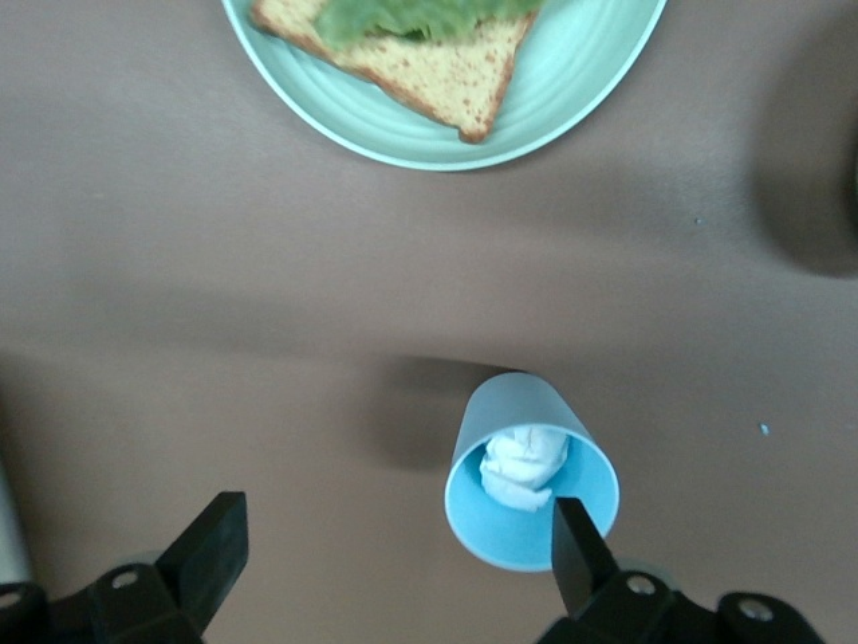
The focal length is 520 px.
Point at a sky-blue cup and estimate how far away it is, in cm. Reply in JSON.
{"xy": [507, 537], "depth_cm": 26.1}
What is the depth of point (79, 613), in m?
0.101
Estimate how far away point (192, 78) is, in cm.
25.8
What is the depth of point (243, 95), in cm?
26.0
